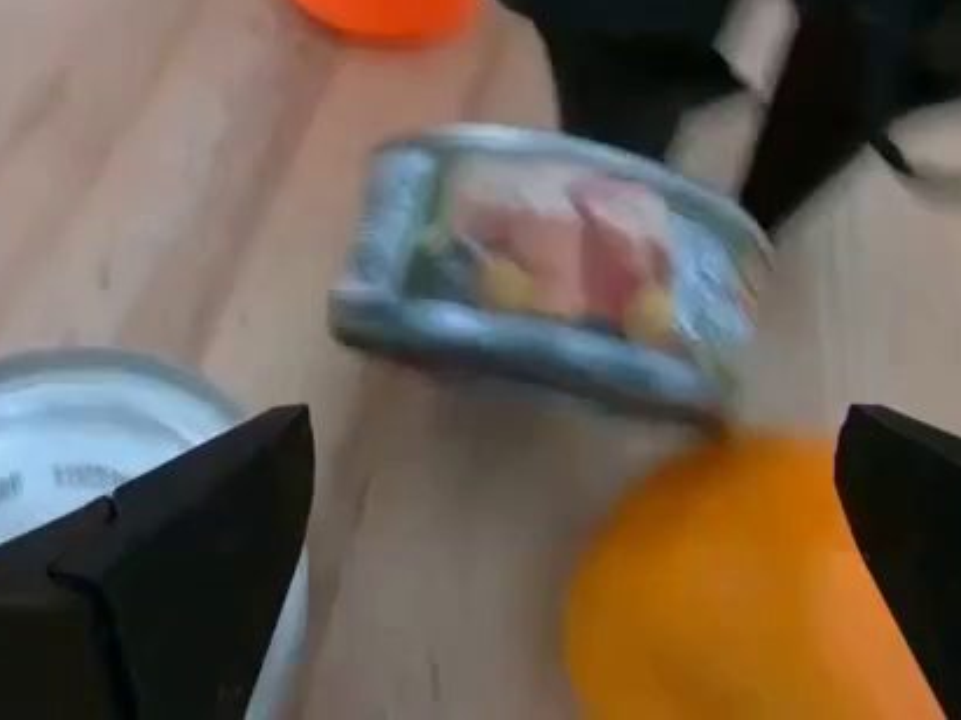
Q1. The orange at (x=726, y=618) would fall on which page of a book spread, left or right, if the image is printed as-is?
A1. right

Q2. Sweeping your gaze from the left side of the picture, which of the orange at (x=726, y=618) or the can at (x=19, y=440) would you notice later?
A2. the orange

